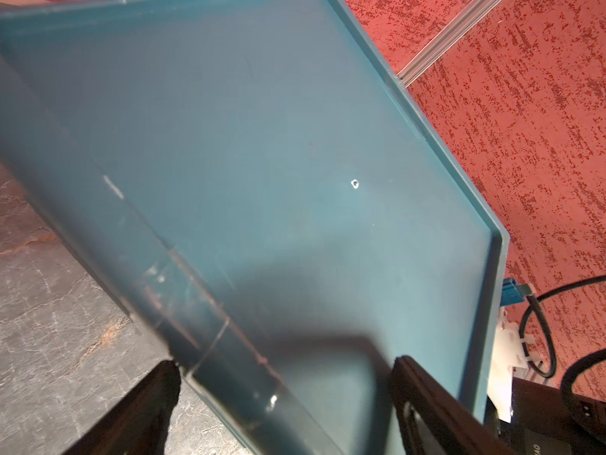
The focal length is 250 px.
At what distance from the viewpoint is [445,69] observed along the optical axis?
67.0 cm

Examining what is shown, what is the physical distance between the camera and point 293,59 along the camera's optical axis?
0.400ft

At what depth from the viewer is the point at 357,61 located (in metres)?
0.16

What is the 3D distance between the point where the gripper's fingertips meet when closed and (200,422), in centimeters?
20.9

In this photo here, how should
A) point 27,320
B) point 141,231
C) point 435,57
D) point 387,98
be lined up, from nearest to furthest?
point 141,231
point 387,98
point 27,320
point 435,57

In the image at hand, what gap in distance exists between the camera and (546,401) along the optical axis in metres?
0.20

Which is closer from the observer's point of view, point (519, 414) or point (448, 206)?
point (448, 206)

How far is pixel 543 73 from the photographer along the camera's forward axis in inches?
21.61

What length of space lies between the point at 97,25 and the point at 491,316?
20.4 centimetres

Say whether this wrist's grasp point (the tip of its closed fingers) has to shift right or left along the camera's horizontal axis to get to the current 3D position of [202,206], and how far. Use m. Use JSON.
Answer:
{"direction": "left", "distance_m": 0.024}

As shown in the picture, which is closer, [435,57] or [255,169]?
[255,169]

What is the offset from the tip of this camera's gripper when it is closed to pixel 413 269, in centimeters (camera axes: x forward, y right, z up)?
(3.0, 5.9, 3.1)

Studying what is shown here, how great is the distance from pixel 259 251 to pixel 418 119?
146 mm

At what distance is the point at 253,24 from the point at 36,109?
0.305ft

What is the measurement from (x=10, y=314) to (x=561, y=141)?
34.08 inches

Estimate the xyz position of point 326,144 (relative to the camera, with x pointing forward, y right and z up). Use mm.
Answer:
(116, 10, 35)

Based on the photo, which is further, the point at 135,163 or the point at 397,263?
the point at 397,263

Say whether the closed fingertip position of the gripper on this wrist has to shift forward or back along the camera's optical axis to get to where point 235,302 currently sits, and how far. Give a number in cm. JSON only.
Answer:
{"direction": "back", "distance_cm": 2.5}

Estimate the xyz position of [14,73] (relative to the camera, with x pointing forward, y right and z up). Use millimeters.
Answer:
(55, -69, 34)

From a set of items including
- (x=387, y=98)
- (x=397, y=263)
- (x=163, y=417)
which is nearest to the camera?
(x=163, y=417)

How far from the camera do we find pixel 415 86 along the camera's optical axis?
73.1 centimetres

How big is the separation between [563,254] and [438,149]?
618 mm

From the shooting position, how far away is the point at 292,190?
0.10m

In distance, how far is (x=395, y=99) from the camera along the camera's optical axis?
16.8 centimetres

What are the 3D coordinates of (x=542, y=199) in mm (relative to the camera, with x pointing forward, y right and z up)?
(586, 511, 56)

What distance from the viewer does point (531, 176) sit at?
1.938 ft

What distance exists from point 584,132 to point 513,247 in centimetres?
24.5
